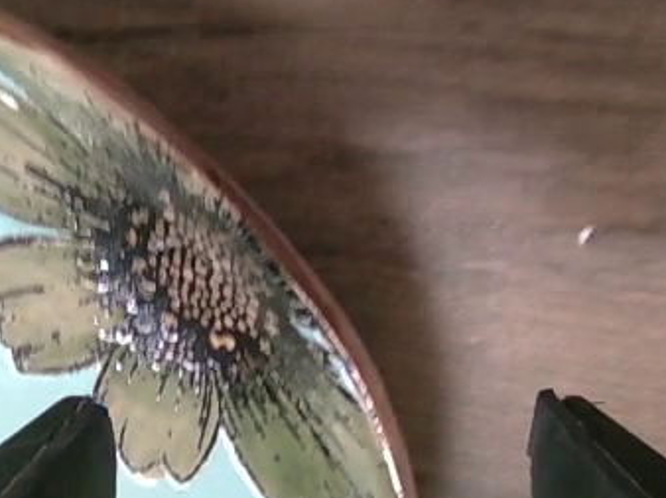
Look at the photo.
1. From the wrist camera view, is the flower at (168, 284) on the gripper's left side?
Yes.
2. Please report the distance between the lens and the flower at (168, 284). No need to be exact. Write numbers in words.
Thirteen centimetres.
